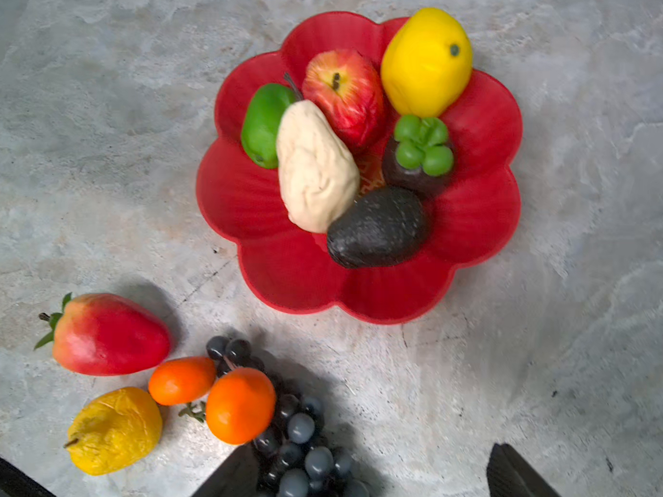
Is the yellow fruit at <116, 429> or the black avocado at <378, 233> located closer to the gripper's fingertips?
The black avocado
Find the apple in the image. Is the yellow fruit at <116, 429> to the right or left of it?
Left
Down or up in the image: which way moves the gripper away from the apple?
Down
